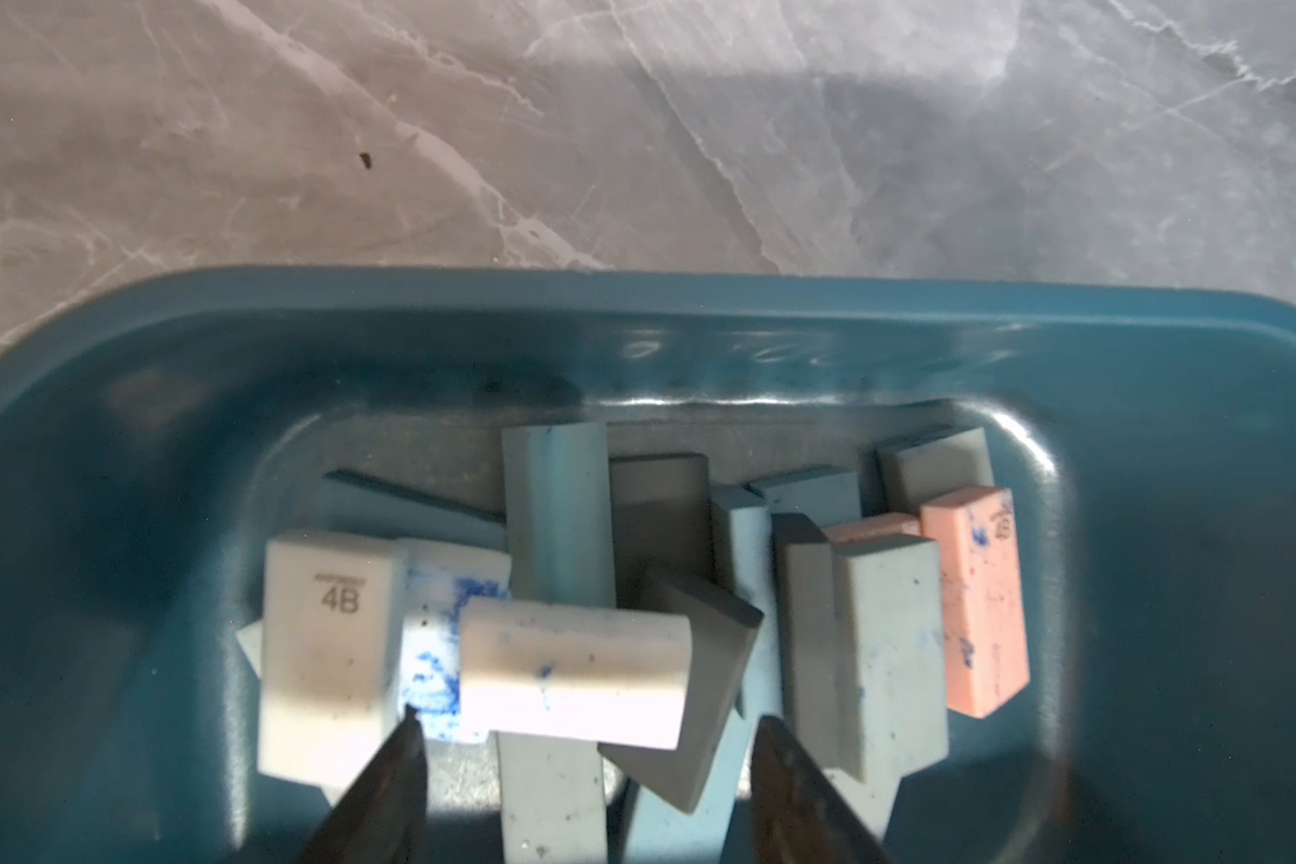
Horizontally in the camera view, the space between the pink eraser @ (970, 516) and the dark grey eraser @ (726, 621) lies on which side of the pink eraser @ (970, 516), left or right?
Left
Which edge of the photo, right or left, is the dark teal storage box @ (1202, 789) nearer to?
Right
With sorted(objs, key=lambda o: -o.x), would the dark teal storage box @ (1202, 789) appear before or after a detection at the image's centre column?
Before
